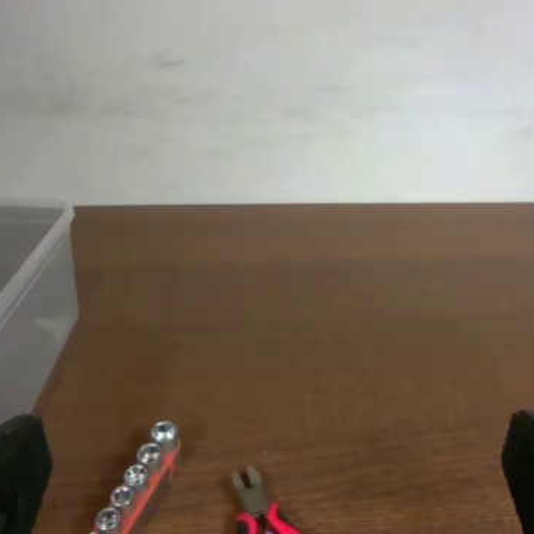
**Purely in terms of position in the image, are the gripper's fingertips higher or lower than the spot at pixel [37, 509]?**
Higher.

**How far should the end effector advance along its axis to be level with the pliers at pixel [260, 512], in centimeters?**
Roughly 9.9 cm.

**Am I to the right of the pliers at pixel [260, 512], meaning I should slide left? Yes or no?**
yes

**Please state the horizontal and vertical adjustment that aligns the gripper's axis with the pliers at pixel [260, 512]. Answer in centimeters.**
Left by 1.0 cm, then down by 15.4 cm.

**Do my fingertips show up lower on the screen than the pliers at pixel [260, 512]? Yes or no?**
No.

